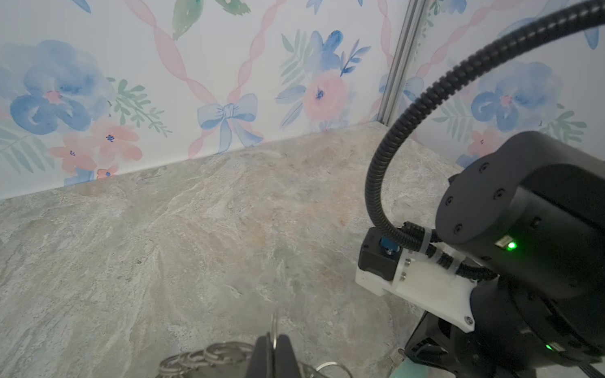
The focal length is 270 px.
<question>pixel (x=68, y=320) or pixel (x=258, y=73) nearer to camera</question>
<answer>pixel (x=68, y=320)</answer>
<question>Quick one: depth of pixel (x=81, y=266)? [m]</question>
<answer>0.33</answer>
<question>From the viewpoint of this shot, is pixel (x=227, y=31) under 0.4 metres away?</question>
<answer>No.</answer>
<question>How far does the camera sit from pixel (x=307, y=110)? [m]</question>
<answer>0.71</answer>
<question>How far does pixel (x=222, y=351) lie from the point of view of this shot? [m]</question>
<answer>0.28</answer>
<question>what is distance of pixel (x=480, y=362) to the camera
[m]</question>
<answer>0.20</answer>
